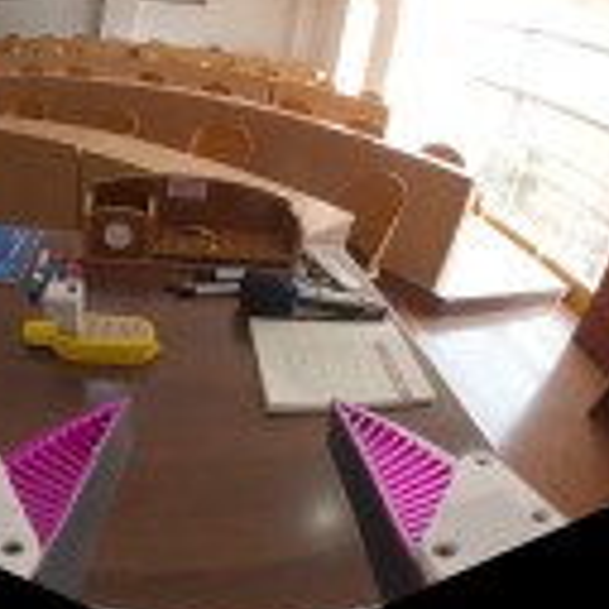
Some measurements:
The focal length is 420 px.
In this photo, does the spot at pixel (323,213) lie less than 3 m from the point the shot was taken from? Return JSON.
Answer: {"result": true}
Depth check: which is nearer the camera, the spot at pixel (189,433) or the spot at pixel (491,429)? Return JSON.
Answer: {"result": "spot at pixel (189,433)"}
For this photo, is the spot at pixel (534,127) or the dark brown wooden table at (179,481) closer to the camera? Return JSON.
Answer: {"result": "dark brown wooden table at (179,481)"}
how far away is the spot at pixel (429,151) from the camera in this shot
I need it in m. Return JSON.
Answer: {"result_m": 2.91}
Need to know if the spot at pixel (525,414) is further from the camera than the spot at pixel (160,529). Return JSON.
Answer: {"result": true}
